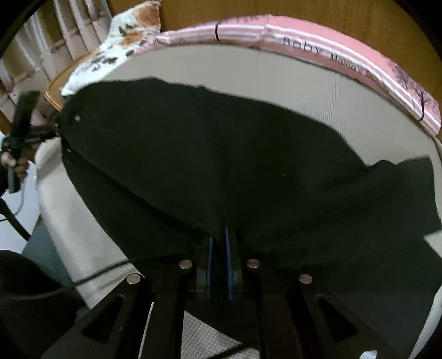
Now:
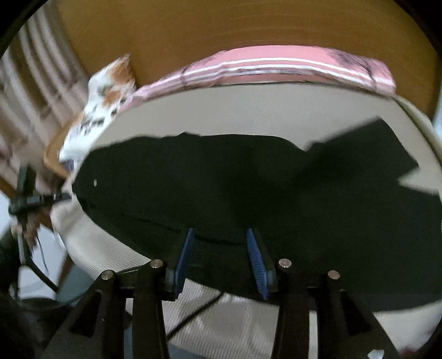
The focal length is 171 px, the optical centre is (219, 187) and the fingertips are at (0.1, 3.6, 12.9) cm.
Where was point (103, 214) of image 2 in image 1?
[78, 167]
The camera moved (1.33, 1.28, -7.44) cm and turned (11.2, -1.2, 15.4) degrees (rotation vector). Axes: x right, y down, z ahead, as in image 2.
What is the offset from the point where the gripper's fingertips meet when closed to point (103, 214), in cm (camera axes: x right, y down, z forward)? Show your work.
Match in image 1: (78, 167)
Lens distortion: too large to triangulate
Estimated depth ≈ 27.4 cm
Right of the camera ≈ -22.6 cm
Down from the camera ≈ 5.3 cm
From the fingertips = (right, down, depth) − fingertips = (-22.6, 5.3, 27.4) − (0.1, 3.6, 12.9) = (-22.7, 1.7, 14.5) cm
Between the fingers? no
